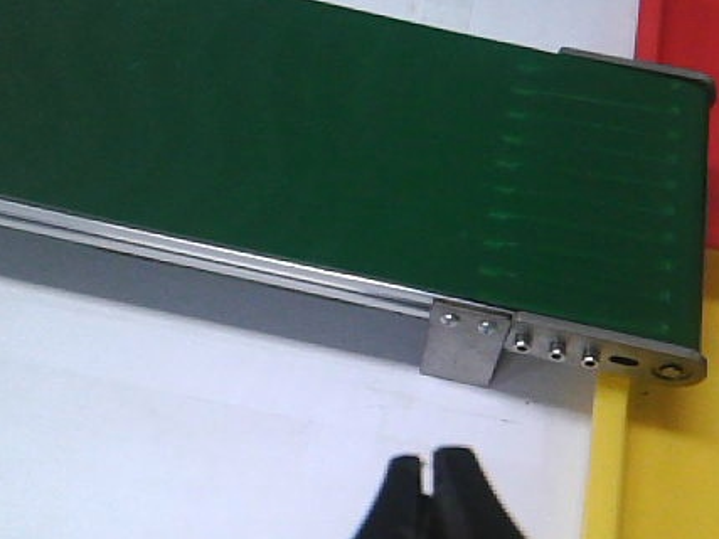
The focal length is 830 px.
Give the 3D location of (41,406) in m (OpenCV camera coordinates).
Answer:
(-0.140, 0.061, 0.381)

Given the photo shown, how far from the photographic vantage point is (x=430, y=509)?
94 millimetres

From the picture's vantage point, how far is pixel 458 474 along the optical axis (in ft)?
0.337

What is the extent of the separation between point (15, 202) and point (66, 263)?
0.072 metres

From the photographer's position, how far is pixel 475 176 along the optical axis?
36.5 centimetres

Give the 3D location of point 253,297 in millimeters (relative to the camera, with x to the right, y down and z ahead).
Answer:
(-52, 14, 413)

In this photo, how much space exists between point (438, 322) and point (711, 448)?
5.72 inches

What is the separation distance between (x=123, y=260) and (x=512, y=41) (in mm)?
263

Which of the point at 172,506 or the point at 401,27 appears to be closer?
the point at 172,506

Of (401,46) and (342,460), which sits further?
(401,46)

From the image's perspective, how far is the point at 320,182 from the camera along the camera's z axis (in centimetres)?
36.1

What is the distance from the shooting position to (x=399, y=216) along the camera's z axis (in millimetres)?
353

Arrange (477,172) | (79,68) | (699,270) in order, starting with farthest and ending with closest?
(79,68) → (477,172) → (699,270)

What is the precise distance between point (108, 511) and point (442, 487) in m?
0.293

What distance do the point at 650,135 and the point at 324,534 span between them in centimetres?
23.2

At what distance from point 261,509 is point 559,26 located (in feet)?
1.118

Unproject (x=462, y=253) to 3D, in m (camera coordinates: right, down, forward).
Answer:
(0.043, -0.007, 0.344)

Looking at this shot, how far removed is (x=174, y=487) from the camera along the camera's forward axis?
14.27 inches

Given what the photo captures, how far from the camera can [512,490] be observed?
363mm

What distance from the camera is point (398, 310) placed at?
0.346 meters

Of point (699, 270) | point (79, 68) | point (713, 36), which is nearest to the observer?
point (699, 270)

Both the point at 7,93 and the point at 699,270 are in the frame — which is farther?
the point at 7,93

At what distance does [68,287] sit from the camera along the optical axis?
0.414 meters
